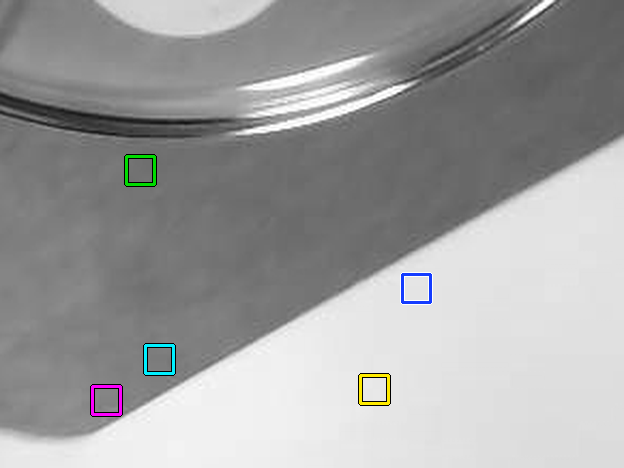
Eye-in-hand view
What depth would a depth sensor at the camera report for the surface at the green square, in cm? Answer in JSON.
{"answer_cm": 59.2}

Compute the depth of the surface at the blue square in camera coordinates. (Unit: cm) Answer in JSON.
{"answer_cm": 69.3}

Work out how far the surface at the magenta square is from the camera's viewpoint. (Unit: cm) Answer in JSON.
{"answer_cm": 85.7}

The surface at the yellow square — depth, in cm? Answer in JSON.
{"answer_cm": 69.0}

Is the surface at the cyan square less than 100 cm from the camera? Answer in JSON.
{"answer": true}

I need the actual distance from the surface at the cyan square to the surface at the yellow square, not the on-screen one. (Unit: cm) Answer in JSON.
{"answer_cm": 20.2}

